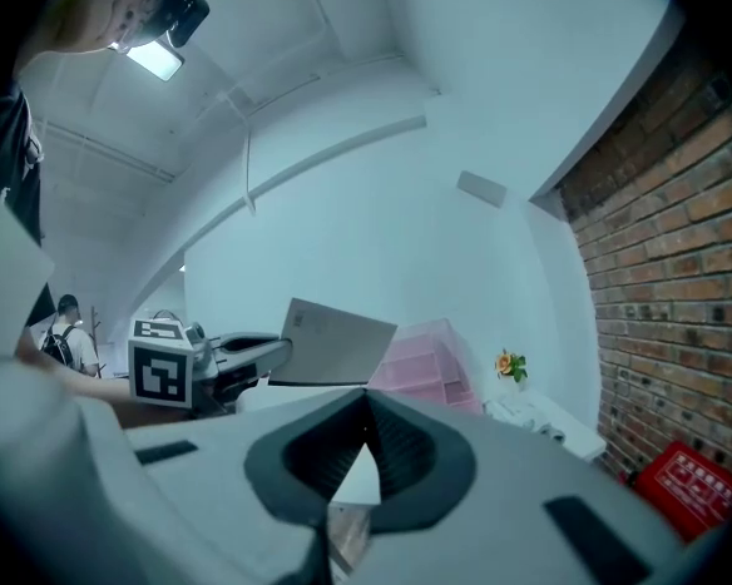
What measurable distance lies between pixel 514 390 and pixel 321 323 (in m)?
0.603

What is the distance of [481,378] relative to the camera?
707mm

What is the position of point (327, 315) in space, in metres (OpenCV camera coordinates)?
(-0.055, 0.032, 0.267)

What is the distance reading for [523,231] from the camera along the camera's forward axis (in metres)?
0.597

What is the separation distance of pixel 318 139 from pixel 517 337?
147.6cm

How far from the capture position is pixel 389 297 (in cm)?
84.3

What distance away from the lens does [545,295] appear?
1.774 feet

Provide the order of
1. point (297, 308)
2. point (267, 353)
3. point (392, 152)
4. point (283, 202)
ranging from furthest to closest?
1. point (283, 202)
2. point (392, 152)
3. point (297, 308)
4. point (267, 353)

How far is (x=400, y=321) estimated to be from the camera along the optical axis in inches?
32.43

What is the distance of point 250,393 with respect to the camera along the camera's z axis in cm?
106.2

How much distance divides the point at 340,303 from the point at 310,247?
0.343 metres

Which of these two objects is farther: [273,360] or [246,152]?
[246,152]

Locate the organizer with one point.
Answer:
(425, 362)

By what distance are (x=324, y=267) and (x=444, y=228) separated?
60.3cm

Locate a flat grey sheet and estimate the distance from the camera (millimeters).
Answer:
(337, 342), 282 millimeters

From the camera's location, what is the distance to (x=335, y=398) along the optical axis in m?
0.093

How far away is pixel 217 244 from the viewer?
1.193 metres

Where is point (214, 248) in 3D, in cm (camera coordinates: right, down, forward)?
(-113.3, -33.4, 120.0)

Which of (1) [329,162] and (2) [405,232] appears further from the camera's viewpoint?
(1) [329,162]
